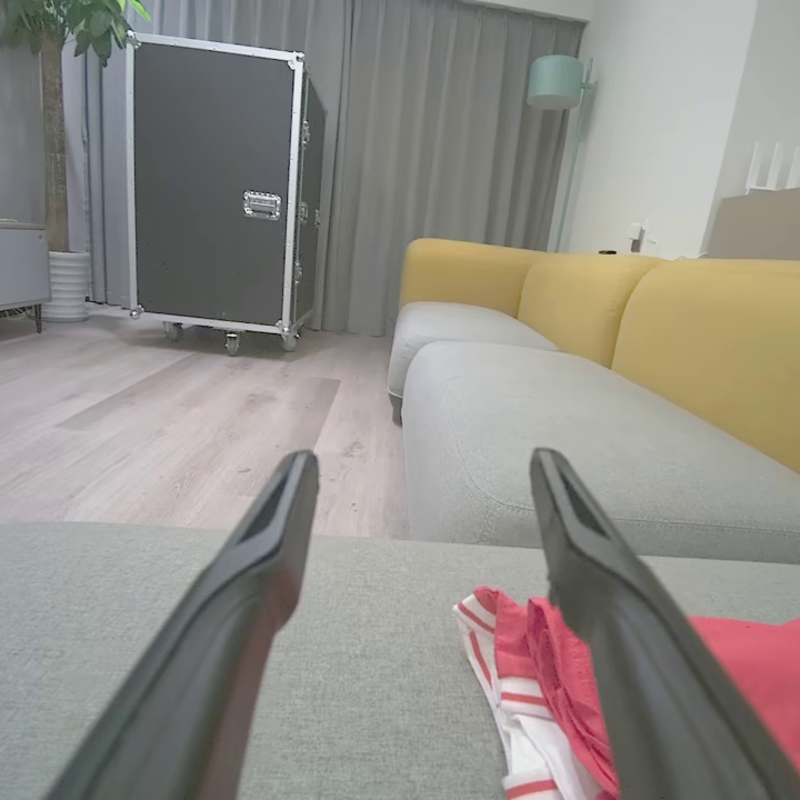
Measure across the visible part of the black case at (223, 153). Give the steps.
True span ≈ 116.9 cm
Endpoints: (220, 330), (225, 43)
Apparent span = √((225 − 220)² + (330 − 43)²) = 287 px
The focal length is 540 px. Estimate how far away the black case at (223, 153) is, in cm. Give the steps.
Distance = focal length × true span / apparent span = 540 × 116.9 / 287 = 220.0 cm
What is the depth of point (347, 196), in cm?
338.2
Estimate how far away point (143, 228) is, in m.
2.325
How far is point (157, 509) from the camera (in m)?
1.140
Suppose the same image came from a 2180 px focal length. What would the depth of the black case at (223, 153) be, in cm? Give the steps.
Distance = focal length × true span / apparent span = 2180 × 116.9 / 287 = 888.0 cm
